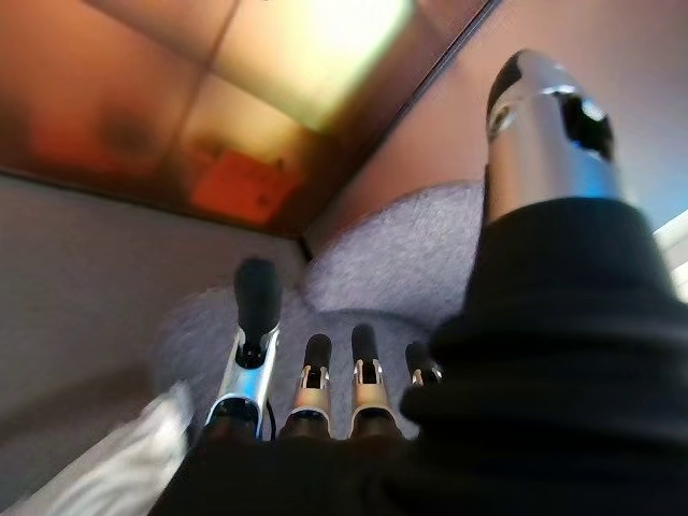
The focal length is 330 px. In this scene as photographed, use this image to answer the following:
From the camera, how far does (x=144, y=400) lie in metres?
0.68

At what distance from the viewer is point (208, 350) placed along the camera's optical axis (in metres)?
0.38

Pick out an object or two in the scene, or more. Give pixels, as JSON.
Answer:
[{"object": "cushion", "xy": [403, 253]}]

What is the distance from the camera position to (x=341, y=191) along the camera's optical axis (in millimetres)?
1281

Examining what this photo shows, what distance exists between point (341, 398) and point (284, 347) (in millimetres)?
97

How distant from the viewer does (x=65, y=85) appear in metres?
0.72

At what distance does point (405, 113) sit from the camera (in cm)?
111.8

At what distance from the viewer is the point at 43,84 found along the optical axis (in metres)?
0.71

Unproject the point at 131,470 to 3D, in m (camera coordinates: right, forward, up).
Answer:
(-0.175, 0.283, -0.179)

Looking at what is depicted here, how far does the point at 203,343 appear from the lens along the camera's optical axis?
0.38m

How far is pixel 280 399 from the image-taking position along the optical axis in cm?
36.5

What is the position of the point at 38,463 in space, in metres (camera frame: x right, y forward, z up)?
(-0.465, 0.512, -0.318)
